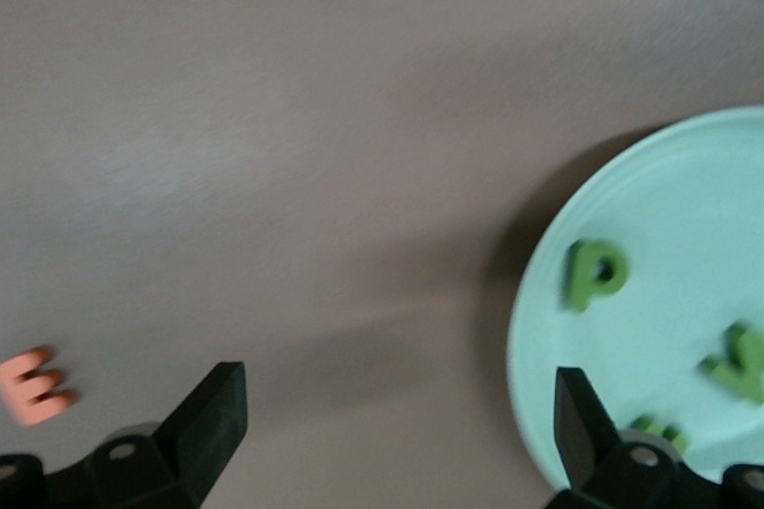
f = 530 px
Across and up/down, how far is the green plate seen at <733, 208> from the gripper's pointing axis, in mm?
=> Right 144 mm, up 49 mm
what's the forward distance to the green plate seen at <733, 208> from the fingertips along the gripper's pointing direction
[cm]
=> Roughly 7.4 cm
